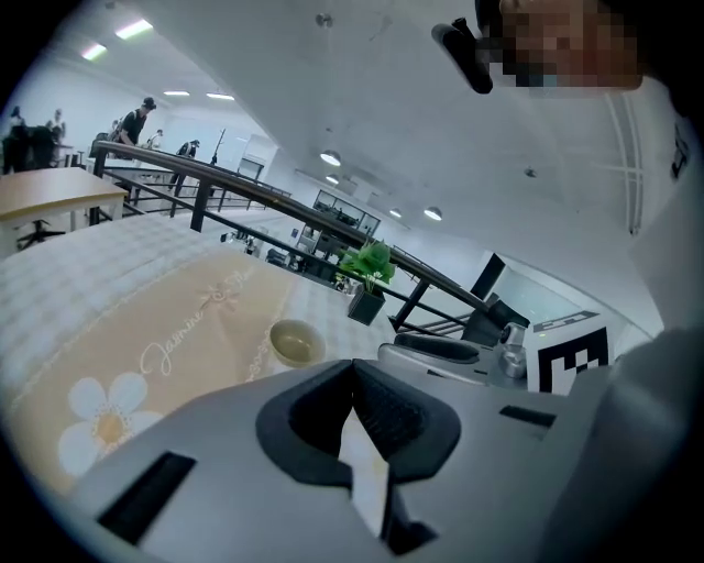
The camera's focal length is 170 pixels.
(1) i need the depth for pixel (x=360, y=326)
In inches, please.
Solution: 22.3 in
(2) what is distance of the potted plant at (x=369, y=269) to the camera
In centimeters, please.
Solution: 47.9 cm
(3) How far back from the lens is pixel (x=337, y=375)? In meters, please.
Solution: 0.086 m
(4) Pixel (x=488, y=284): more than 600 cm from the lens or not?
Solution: no
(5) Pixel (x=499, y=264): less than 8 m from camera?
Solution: yes
